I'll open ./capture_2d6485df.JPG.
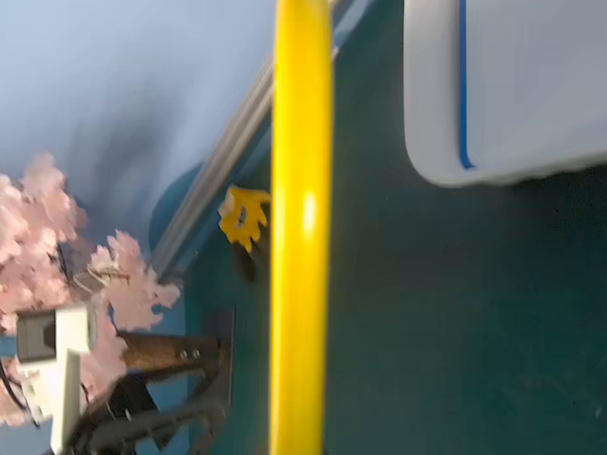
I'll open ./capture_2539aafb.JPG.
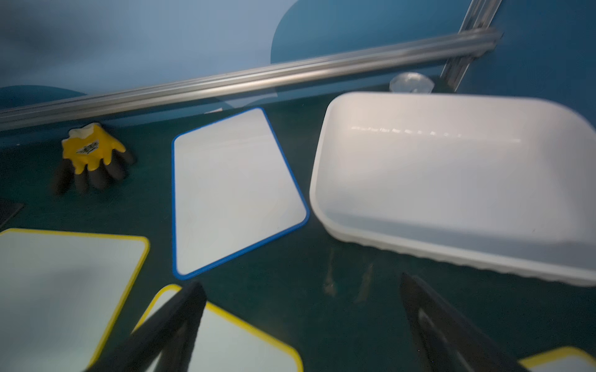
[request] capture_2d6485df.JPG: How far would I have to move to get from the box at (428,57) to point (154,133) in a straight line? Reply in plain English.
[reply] Somewhere around 426 millimetres.
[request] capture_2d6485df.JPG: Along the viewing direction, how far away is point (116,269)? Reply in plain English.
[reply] Roughly 521 millimetres.
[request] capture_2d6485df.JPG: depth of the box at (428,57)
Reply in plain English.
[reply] Maybe 380 millimetres.
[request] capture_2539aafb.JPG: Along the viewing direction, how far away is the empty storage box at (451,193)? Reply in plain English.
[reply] It's 320 millimetres away.
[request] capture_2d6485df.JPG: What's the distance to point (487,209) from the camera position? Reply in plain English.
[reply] Roughly 363 millimetres.
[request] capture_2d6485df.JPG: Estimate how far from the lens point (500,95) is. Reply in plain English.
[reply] Maybe 353 millimetres.
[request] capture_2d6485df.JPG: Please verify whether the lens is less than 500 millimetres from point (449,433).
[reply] yep
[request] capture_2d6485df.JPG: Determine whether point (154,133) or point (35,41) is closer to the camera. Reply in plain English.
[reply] Point (35,41) is the nearer one.
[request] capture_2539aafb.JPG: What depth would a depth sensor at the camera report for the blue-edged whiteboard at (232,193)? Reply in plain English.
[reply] 376 millimetres or so.
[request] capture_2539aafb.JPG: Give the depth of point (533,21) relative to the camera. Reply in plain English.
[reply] It's about 325 millimetres away.
